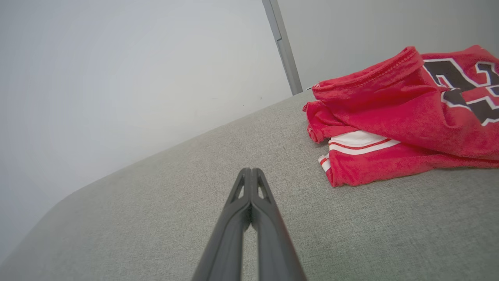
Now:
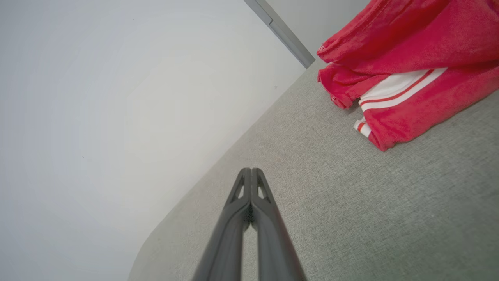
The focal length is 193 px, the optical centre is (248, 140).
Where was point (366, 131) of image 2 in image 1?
[326, 166]
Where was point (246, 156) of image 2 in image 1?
[214, 150]
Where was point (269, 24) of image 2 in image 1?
[277, 41]
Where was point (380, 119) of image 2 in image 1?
[340, 161]
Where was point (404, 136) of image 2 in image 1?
[353, 181]
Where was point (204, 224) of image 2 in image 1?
[147, 201]
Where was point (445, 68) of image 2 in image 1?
[398, 142]
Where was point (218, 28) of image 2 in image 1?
[230, 21]
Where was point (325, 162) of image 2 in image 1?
[284, 180]
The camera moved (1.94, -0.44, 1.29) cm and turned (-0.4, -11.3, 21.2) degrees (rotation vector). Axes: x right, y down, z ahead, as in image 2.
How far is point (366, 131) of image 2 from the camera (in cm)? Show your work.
In image 1: (326, 166)
Lens distortion: small
Without the rotation = (326, 166) rotated by (0.4, 11.3, -21.2) degrees = (378, 127)
Parallax in x = 378 - 366 = 12 px
Pixels from centre = 378 - 248 = 130 px
Depth = (focal length × move right - pixels from centre × move ahead) / parallax = (193 × 1.94 - 130 × 1.29) / 12 = (374.42 - 167.7) / 12 = 206.72 / 12 = 17.2 cm
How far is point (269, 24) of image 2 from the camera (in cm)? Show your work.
In image 1: (277, 41)
Lens distortion: small
Without the rotation = (277, 41) rotated by (0.4, 11.3, -21.2) degrees = (277, 25)
Parallax in x = 277 - 269 = 8 px, too small to triangulate
Estimated depth ≈ 53.8 cm
